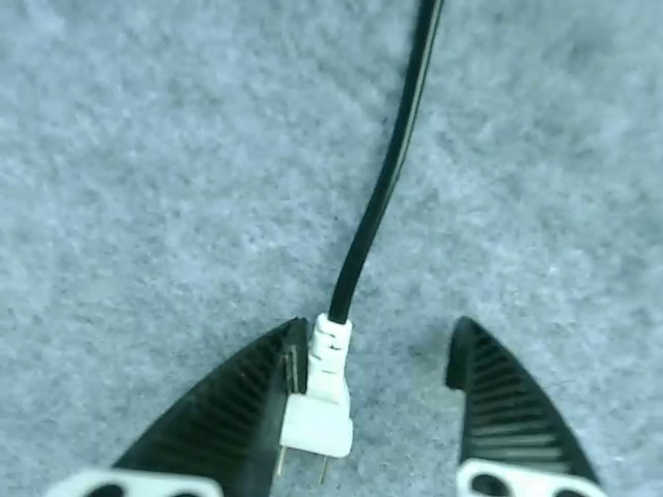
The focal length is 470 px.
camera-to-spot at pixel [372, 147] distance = 4.6 inches
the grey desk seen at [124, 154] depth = 4.7 inches
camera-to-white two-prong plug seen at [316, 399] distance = 5.0 inches
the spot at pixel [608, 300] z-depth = 4.9 inches
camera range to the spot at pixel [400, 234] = 4.8 inches
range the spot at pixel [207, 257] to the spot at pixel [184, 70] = 1.9 inches
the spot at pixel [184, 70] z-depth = 4.5 inches
